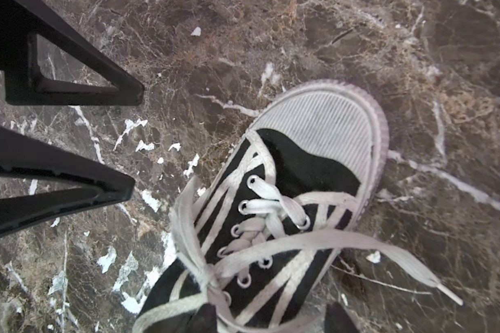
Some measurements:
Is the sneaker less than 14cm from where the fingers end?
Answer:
yes
